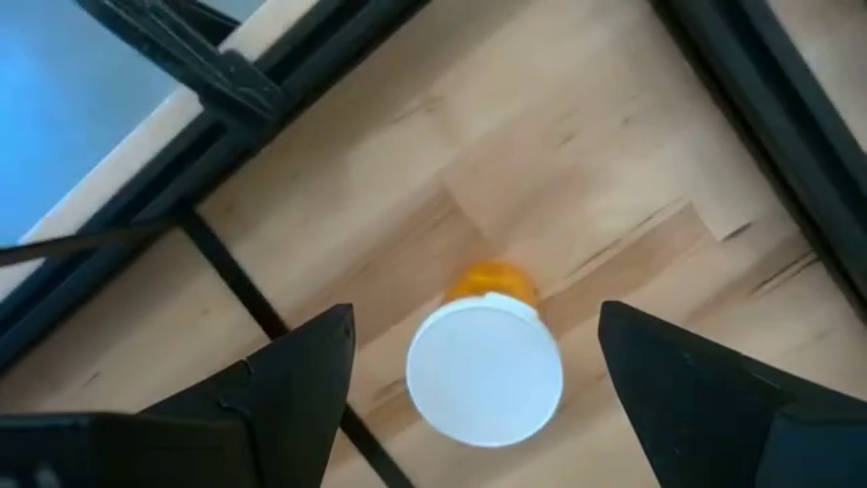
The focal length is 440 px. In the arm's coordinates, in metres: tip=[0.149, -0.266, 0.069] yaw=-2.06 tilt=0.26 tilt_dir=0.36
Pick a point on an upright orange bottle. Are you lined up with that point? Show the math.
Upright orange bottle: pixel (487, 366)
Spot straight below the gripper: (488, 301)
Error right in the image ~ 0.000 m
Error up in the image ~ -0.019 m
Image right, in the arm's axes = (cos(yaw), sin(yaw)) = (cos(-2.06), sin(-2.06)) = (-0.470, -0.883)
Image up, in the arm's axes = (-sin(yaw), cos(yaw)) = (0.883, -0.470)
Move = error right * image right + error up * image up = 0.000 * (-0.470, -0.883) + (-0.019) * (0.883, -0.470) = (-0.017, 0.009) m
New position = tip + move = (0.149, -0.266) + (-0.017, 0.009) = (0.132, -0.257) m
Distance to move = sqrt((-0.017)**2 + 0.009**2) = 0.019 m
Lined up (within 0.02 m)? 0.019 < 0.02, so yes
